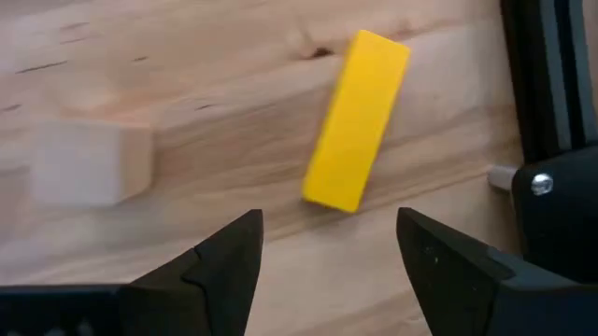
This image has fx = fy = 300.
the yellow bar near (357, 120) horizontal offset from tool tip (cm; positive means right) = 1.2
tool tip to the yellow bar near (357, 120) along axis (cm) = 3.4
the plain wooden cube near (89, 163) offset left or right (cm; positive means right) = -8.6
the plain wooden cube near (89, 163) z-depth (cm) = 10.5
